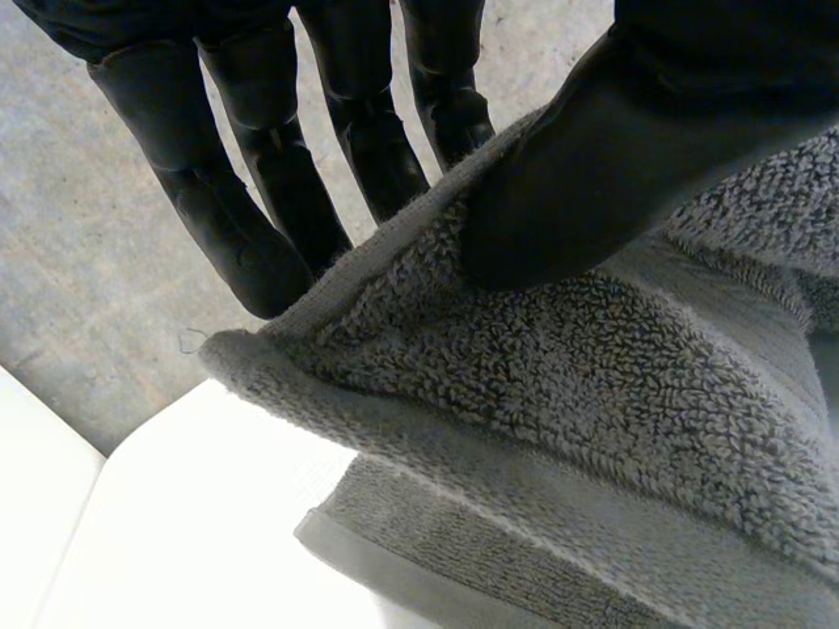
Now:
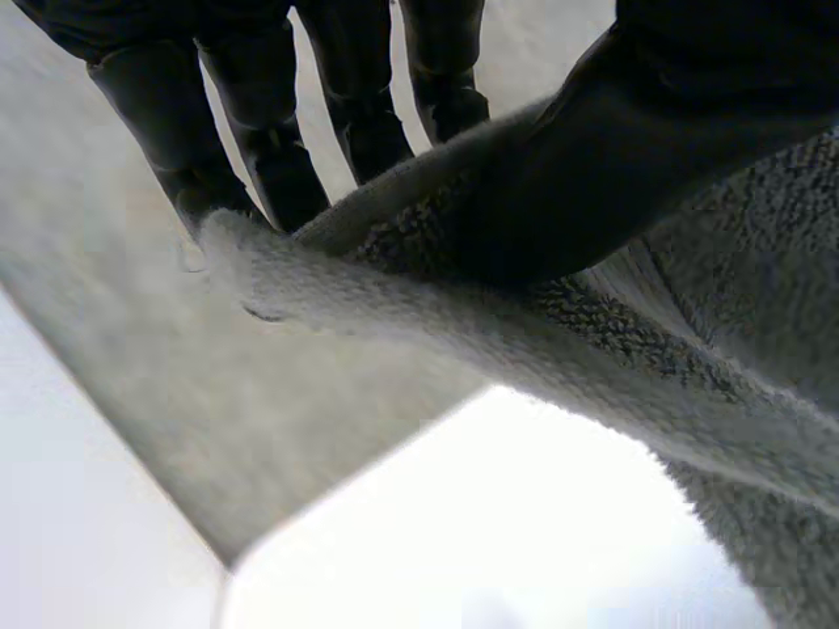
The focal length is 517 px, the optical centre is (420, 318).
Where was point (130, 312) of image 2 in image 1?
out of view
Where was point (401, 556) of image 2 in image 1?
[266, 424]
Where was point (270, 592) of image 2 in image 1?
[138, 471]
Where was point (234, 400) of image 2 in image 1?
[89, 280]
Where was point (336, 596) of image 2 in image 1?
[197, 466]
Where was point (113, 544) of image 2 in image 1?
out of view
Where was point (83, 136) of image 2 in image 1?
out of view
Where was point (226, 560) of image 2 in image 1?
[104, 450]
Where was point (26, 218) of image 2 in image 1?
out of view
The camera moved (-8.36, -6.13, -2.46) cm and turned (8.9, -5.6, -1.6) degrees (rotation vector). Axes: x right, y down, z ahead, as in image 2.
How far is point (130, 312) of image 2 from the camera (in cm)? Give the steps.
Match in image 1: out of view, so can't triangulate
Depth ≈ 58.8 cm
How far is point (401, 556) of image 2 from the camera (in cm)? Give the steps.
Match in image 1: (266, 424)
Lens distortion: small
Without the rotation = (266, 424) rotated by (-8.9, 5.6, 1.6) degrees = (310, 504)
Shift in x = 310 - 401 = -91 px
Pixels from centre = 310 - 420 = -110 px
Depth = (focal length × move right - pixels from centre × move ahead) / shift = (517 × (-8.36) - (-110) × (-2.46)) / (-91) = (-4322.12 - 270.6) / (-91) = -4592.72 / (-91) = 50.5 cm
